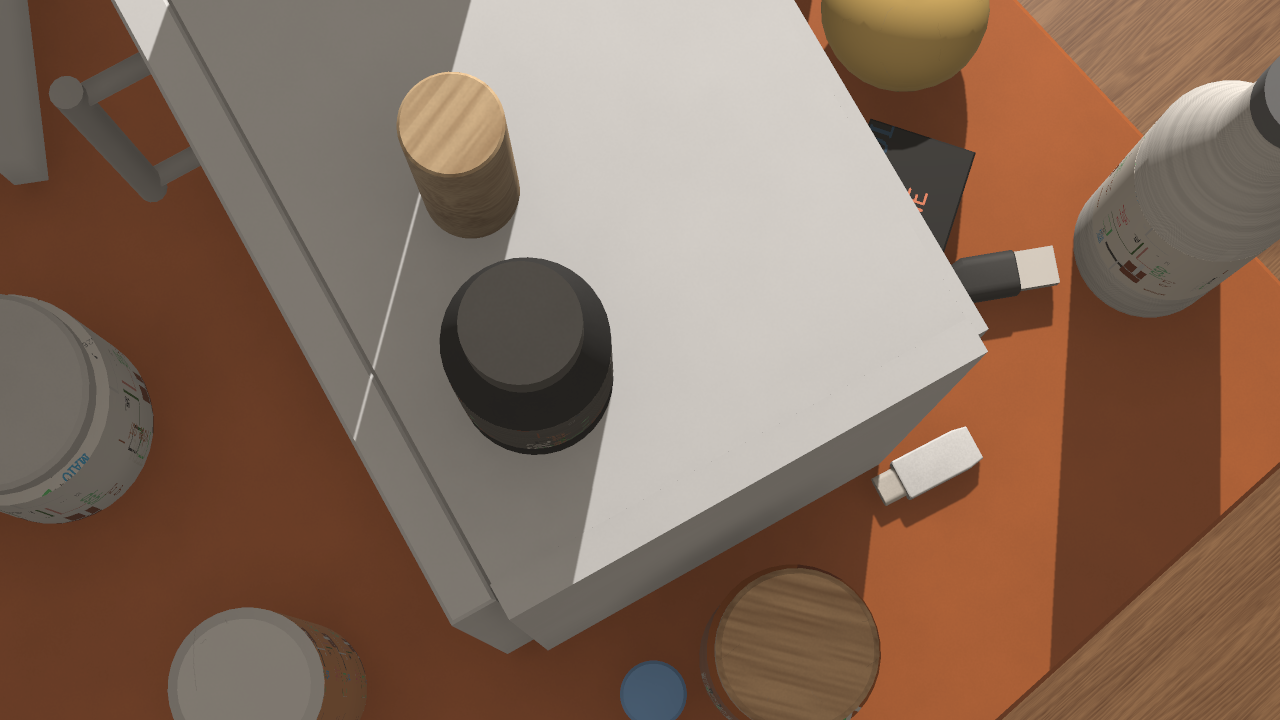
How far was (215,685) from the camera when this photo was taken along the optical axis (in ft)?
2.529

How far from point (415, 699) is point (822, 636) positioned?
0.638 feet

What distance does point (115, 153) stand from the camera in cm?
78.4

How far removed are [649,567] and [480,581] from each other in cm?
12.6

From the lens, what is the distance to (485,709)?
0.902 m

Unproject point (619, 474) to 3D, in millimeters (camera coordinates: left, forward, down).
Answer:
(6, 631, 32)

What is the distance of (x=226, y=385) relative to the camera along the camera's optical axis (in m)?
0.922

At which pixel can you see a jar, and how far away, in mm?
(790, 648), 786 mm

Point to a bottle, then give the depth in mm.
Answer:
(529,354), 545 mm

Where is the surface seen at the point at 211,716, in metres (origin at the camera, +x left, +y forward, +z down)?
(0.144, 0.769, 0.120)

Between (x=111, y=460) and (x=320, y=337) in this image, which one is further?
(x=111, y=460)

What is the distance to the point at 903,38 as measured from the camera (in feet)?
2.899

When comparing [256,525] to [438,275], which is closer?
[438,275]

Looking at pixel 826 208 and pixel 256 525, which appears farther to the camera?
pixel 256 525

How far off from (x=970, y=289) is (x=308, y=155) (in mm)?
352

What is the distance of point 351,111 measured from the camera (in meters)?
0.646

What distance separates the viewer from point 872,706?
0.903 meters

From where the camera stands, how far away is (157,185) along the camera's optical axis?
84.2cm

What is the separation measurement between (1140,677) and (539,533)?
3.372ft
